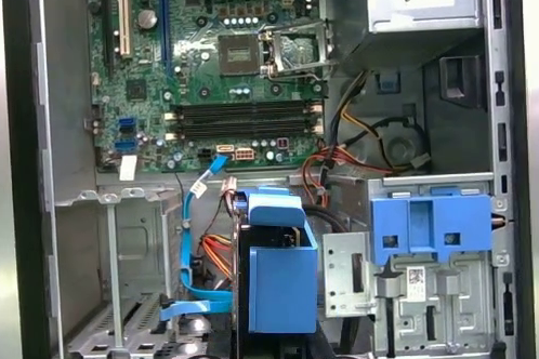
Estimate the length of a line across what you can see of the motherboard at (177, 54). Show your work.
True span ≈ 24.4 cm
Edge pixels: (91, 57), (326, 51)
Apparent span = √((326 - 91)² + (57 - 51)²) = 235 px
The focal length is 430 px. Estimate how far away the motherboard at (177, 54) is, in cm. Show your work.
Distance from the camera = focal length · true span / apparent span = 430 · 24.4 / 235 = 44.6 cm
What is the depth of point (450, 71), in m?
0.31
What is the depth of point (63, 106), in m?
0.39
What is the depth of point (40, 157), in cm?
30.1
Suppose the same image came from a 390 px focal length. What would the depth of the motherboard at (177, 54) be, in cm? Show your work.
Distance from the camera = focal length · true span / apparent span = 390 · 24.4 / 235 = 40.5 cm
